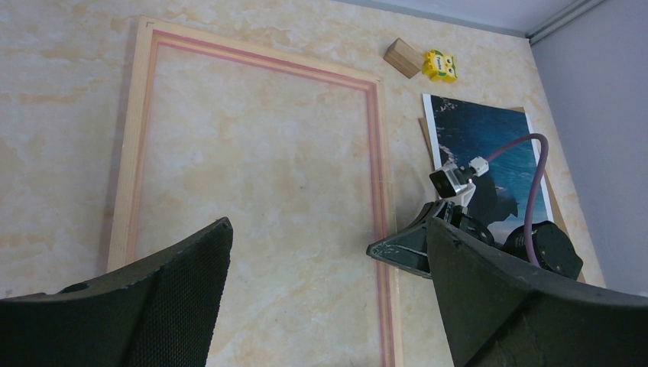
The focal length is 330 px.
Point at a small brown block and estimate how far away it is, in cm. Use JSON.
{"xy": [403, 57], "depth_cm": 54.0}
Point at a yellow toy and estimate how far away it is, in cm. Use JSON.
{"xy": [439, 69], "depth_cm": 58.5}
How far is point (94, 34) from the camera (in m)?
0.366
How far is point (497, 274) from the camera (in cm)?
8.5
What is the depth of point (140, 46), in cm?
38.2
